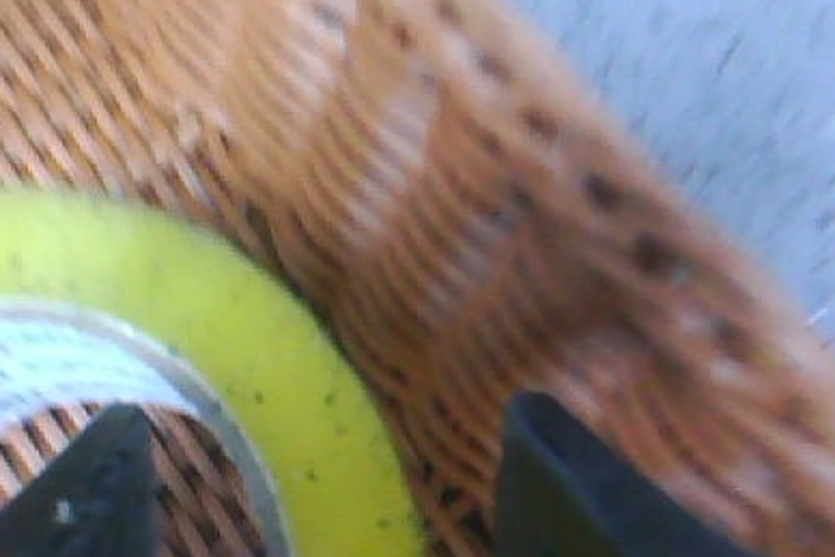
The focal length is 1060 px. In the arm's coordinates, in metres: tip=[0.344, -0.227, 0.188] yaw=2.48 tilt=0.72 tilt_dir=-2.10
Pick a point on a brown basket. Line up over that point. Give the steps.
Brown basket: at (336, 140)
Going straight down, the gripper lands at: (315, 528)
Gap right in the image ≈ 0.000 m
Gap up in the image ≈ 0.061 m
Image right, in the arm's axes = (cos(yaw), sin(yaw)) = (cos(2.48), sin(2.48)) = (-0.789, 0.614)
Image up, in the arm's axes = (-sin(yaw), cos(yaw)) = (-0.614, -0.789)
Move = gap right × image right + gap up × image up = 0.000 × (-0.789, 0.614) + 0.061 × (-0.614, -0.789) = (-0.037, -0.048) m
New position = tip + move = (0.344, -0.227) + (-0.037, -0.048) = (0.307, -0.275) m
Distance to move = √((-0.037)² + (-0.048)²) = 0.061 m
Lined up already (within 0.02 m)? 0.061 ≥ 0.02, so no
